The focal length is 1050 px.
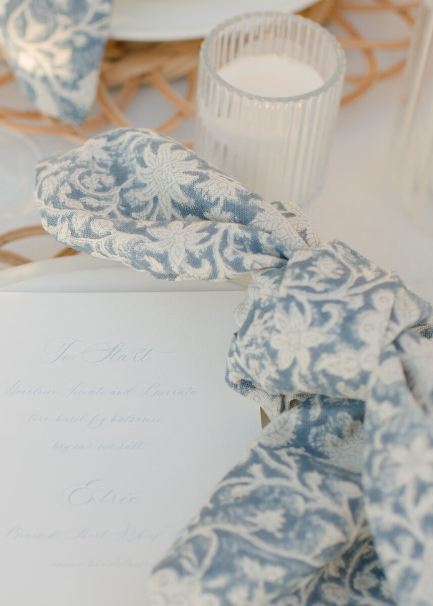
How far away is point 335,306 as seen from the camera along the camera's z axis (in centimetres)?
49

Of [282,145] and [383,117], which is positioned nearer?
[282,145]

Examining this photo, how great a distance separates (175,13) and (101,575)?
1.55ft

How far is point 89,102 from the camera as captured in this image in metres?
0.76

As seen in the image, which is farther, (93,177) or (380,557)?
(93,177)

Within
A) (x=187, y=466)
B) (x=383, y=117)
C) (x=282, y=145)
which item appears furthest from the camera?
(x=383, y=117)

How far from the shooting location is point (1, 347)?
1.79 ft

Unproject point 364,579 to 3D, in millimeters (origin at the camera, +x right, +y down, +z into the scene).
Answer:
(65, 122, 457)

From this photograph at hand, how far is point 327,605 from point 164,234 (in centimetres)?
21

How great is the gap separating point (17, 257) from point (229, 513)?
25 centimetres

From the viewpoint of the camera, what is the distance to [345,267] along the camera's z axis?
19.9 inches

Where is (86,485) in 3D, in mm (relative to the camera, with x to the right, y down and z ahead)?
(-62, 87, 491)

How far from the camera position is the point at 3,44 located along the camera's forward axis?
2.48ft

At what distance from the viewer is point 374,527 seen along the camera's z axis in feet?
1.41

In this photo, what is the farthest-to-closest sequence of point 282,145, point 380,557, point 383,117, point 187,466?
point 383,117 → point 282,145 → point 187,466 → point 380,557

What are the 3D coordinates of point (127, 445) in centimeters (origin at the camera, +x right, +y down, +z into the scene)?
(-4, 7, 51)

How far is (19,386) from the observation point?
53cm

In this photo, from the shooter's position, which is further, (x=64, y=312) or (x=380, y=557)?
(x=64, y=312)

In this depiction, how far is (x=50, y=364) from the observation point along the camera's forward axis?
21.5 inches

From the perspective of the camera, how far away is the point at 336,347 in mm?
478

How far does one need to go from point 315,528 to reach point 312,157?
301mm

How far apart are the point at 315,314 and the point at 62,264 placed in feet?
0.58

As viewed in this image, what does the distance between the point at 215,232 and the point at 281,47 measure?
22 cm
